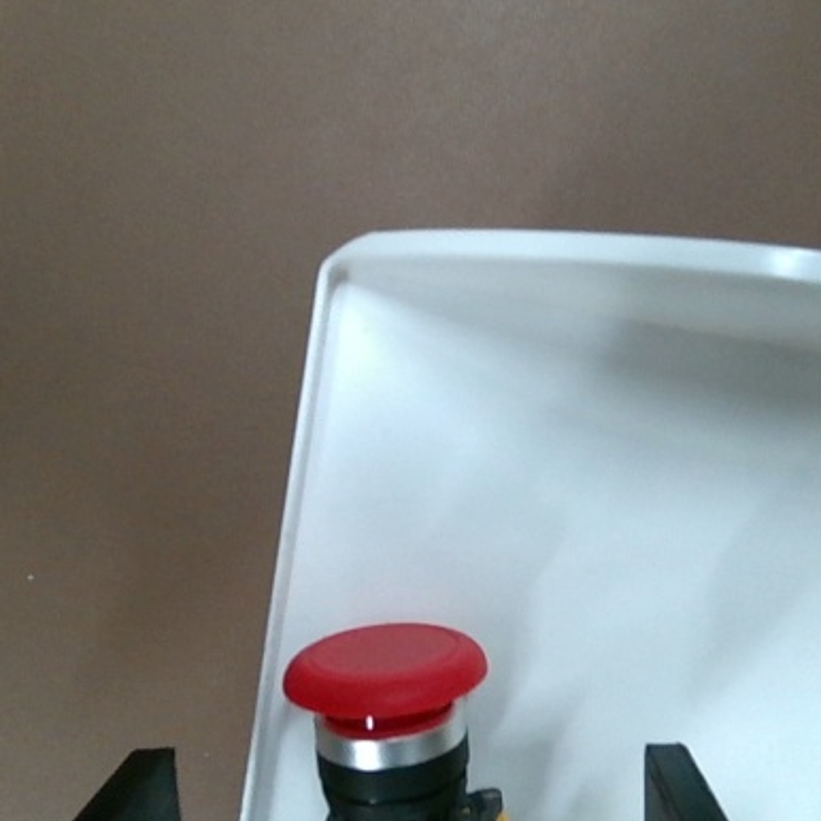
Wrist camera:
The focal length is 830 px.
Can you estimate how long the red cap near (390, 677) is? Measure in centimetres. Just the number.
3.7
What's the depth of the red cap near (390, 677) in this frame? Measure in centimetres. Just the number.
15.1
